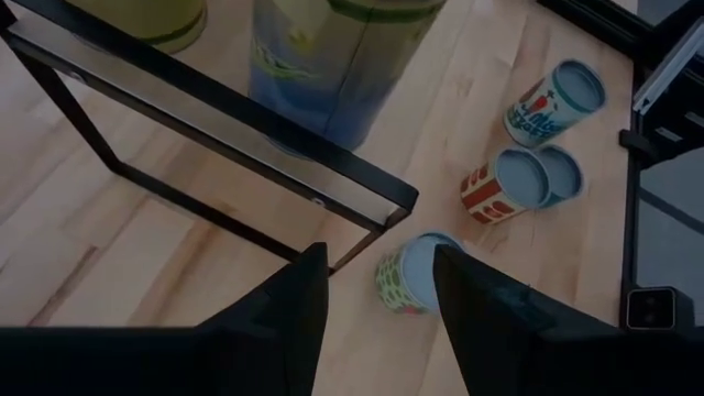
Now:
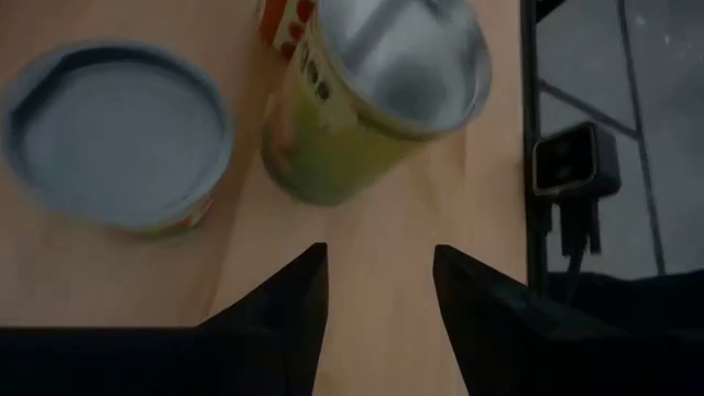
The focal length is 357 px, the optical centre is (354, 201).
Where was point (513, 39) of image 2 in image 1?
[621, 208]
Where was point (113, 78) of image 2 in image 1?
[429, 242]
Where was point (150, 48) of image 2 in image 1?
[444, 231]
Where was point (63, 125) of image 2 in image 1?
[413, 262]
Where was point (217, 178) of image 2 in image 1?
hidden
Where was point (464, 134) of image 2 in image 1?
[578, 275]
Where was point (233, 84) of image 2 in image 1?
[448, 229]
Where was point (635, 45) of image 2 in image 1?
out of view
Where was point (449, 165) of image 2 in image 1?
[565, 295]
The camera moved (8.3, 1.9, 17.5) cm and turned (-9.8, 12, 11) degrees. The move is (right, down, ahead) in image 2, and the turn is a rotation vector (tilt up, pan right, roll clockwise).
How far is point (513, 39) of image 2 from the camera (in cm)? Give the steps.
Same point in image 1: (621, 208)
Lens distortion: small
With the camera's turn undone = (621, 208) rotated by (9.8, -12, -11) degrees = (515, 110)
Shift in y = 110 - 39 = 71 px
Pixels from centre = 110 - 201 = -91 px
Depth = (focal length * move down - pixels from centre * move ahead) / shift = (357 * 1.9 - (-91) * 17.5) / 71 = (678.3 - (-1592.5)) / 71 = 2270.8 / 71 = 32.0 cm
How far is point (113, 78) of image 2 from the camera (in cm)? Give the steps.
Same point in image 1: (429, 242)
Lens distortion: small
With the camera's turn undone = (429, 242) rotated by (9.8, -12, -11) degrees = (354, 173)
Shift in x = 354 - 113 = 241 px
Pixels from centre = 354 - 354 = 0 px
Depth = (focal length * move right - pixels from centre * move ahead) / shift = (357 * 8.3 - 0 * 17.5) / 241 = (2963.1 - 0) / 241 = 2963.1 / 241 = 12.3 cm
